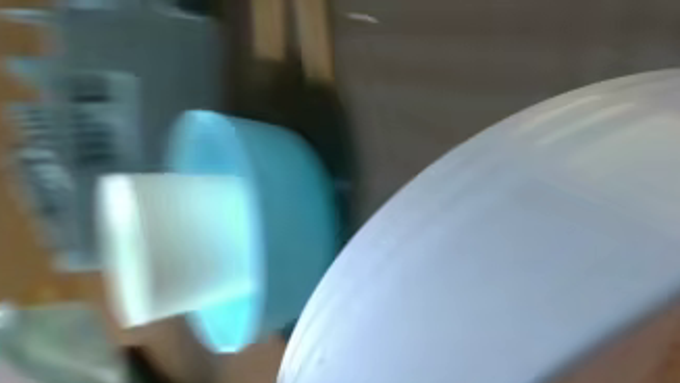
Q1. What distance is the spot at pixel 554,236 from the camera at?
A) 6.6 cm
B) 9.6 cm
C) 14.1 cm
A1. A)

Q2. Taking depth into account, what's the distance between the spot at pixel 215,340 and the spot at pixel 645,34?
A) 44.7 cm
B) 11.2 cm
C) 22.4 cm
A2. C)

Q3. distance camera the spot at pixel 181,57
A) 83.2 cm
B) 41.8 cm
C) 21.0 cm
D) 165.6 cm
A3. B)

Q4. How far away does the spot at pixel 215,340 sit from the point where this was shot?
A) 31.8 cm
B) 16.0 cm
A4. A)

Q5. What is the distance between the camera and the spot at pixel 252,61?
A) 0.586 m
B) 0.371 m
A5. B)

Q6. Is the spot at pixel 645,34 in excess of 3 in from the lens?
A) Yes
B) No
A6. A)

